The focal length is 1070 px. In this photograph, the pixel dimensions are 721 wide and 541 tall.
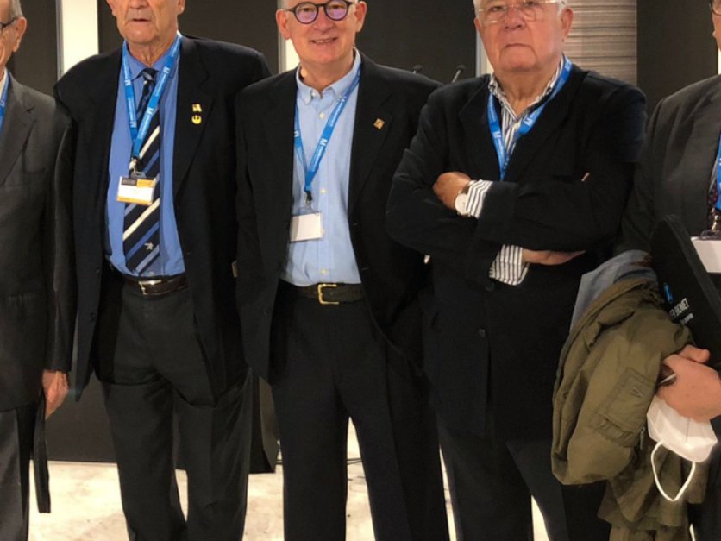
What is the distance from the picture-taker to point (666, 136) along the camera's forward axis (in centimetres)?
223

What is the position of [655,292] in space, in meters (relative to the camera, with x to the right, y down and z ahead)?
(0.59, 0.05, 2.15)

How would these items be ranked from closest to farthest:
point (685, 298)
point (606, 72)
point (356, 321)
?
point (685, 298)
point (356, 321)
point (606, 72)

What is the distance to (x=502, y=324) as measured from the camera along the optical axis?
2466 millimetres

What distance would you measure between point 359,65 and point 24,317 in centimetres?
117

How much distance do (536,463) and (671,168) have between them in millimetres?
767

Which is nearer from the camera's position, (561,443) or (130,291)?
(561,443)

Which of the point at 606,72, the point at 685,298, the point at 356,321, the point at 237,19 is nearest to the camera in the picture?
the point at 685,298

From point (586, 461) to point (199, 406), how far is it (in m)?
1.32

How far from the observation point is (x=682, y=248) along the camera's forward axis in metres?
1.93

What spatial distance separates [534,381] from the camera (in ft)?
8.08

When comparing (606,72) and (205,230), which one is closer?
(205,230)

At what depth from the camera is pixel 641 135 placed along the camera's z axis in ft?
8.07

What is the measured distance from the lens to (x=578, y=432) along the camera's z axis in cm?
208

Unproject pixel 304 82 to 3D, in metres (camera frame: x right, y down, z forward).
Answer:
(-0.15, -0.51, 2.91)

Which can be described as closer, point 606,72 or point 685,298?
point 685,298

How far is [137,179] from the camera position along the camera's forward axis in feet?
9.65

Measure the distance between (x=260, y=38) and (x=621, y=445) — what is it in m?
6.41

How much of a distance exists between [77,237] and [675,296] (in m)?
1.70

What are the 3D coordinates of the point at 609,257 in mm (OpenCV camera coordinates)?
(590, -31, 2533)

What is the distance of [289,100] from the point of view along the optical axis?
2.86 m

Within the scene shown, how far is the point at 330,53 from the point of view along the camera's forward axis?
2.81 metres

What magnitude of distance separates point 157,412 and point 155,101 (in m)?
0.88
